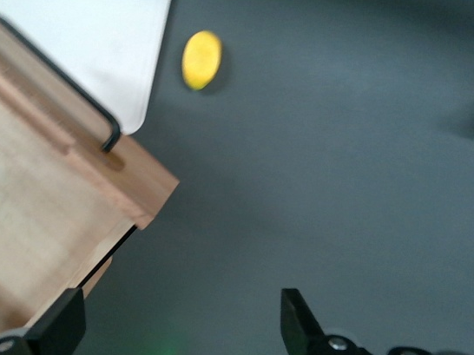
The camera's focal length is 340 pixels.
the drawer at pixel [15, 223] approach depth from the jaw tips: 21.8 cm
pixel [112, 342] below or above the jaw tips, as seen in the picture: below
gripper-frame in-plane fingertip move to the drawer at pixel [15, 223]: left by 20.0 cm, down by 2.4 cm
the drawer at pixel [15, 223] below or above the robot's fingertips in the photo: above
